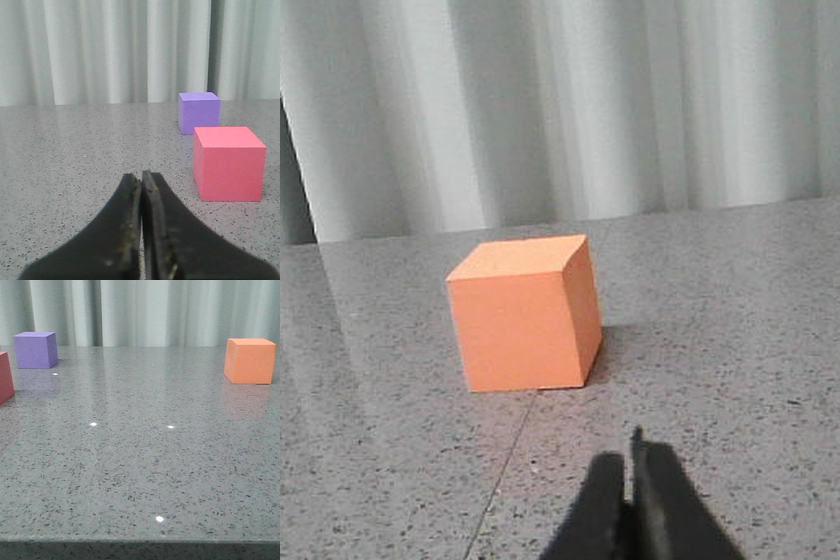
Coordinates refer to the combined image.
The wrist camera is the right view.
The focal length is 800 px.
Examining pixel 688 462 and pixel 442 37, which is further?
pixel 442 37

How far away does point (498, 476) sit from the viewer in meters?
0.33

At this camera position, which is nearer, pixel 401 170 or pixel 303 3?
pixel 303 3

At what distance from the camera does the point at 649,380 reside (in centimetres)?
39.4

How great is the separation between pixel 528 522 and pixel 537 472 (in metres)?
0.03

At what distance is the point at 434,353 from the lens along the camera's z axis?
0.47m

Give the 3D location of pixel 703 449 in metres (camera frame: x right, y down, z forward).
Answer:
(0.059, 0.070, 0.327)

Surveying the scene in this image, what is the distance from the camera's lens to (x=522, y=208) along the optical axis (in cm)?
74.2

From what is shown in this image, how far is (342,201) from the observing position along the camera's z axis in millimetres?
757

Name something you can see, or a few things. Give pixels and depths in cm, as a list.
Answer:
- orange cube (523, 314): 39.5 cm

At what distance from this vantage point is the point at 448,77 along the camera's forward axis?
687 millimetres

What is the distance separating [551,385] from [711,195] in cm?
35.6

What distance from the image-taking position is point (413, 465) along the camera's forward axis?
1.153ft

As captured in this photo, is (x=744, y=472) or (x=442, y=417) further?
(x=442, y=417)

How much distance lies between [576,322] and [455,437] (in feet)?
0.26

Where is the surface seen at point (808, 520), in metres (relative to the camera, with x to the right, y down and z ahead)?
(0.086, 0.083, 0.274)

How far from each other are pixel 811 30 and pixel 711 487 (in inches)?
18.70

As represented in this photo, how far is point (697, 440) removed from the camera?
0.34 metres
